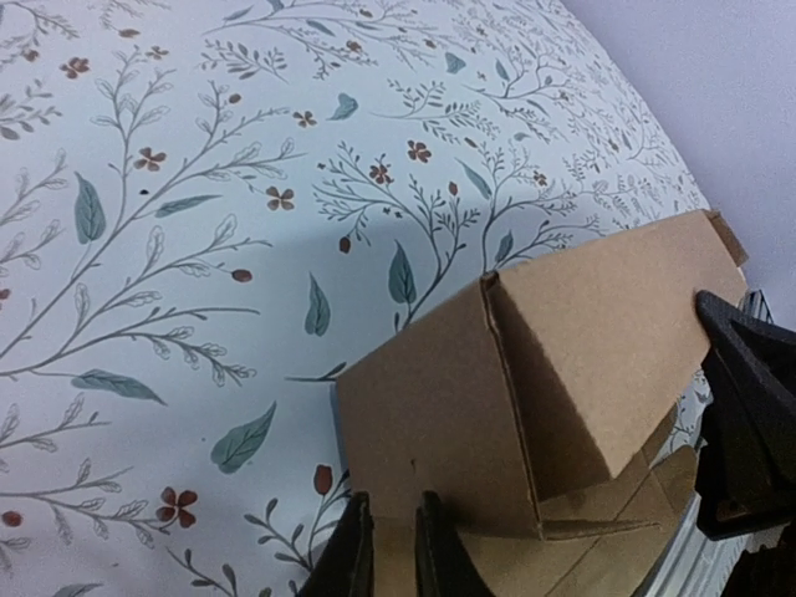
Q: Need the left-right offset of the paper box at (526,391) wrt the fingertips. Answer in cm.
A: right: 3 centimeters
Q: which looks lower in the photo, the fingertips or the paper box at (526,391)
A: the fingertips
